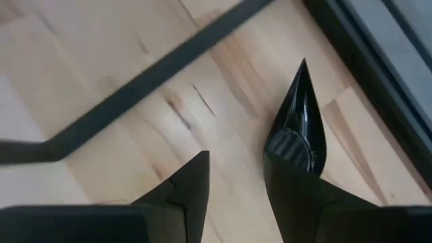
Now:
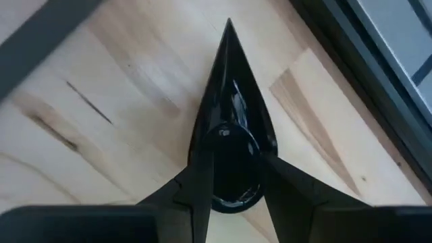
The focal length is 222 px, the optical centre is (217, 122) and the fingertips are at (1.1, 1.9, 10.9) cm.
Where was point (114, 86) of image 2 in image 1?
[220, 92]
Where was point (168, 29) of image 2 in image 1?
[257, 62]
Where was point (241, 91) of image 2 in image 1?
[307, 112]
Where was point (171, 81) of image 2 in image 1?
[256, 95]
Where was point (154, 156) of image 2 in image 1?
[236, 142]
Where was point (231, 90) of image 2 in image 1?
[300, 110]
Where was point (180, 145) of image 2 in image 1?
[255, 139]
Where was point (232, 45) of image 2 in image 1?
[303, 78]
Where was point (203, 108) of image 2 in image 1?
[278, 118]
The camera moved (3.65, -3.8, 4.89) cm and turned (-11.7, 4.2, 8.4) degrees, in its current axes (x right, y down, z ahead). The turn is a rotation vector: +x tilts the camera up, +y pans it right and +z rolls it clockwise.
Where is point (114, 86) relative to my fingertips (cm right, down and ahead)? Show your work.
Match in image 1: (220, 92)
Lens distortion: small
Without the rotation = (220, 92) rotated by (11.7, -4.2, -8.4) degrees = (195, 45)
Disparity in x = 195 - 114 = 81 px
Pixels from centre = 195 - 217 = -22 px
Depth = (focal length * move right - pixels from centre * move ahead) / disparity = (222 * 3.65 - (-22) * 4.89) / 81 = (810.3 - (-107.58)) / 81 = 917.88 / 81 = 11.3 cm
Right of the camera = (x - centre x) * depth / focal length = (114 - 217) * 11.3 / 222 = -5.2 cm
Down from the camera = (y - centre y) * depth / focal length = (86 - 122) * 11.3 / 222 = -1.8 cm
From the fingertips = (right, down, depth) - fingertips = (-5.2, -1.8, 11.3) - (1.1, 1.9, 10.9) = (-6.3, -3.7, 0.4) cm
Would closing now pinch that exact spot? no
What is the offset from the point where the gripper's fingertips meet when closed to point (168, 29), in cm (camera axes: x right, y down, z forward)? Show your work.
Match in image 1: (257, 62)
Lens distortion: small
Without the rotation = (257, 62) rotated by (11.7, -4.2, -8.4) degrees = (230, 6)
Disparity in x = 230 - 168 = 62 px
Pixels from centre = 230 - 217 = 13 px
Depth = (focal length * move right - pixels from centre * move ahead) / disparity = (222 * 3.65 - 13 * 4.89) / 62 = (810.3 - 63.57) / 62 = 746.73 / 62 = 12.0 cm
Right of the camera = (x - centre x) * depth / focal length = (168 - 217) * 12.0 / 222 = -2.6 cm
Down from the camera = (y - centre y) * depth / focal length = (29 - 122) * 12.0 / 222 = -5.0 cm
From the fingertips = (right, down, depth) - fingertips = (-2.6, -5.0, 12.0) - (1.1, 1.9, 10.9) = (-3.7, -6.9, 1.1) cm
Would closing now pinch that exact spot? no
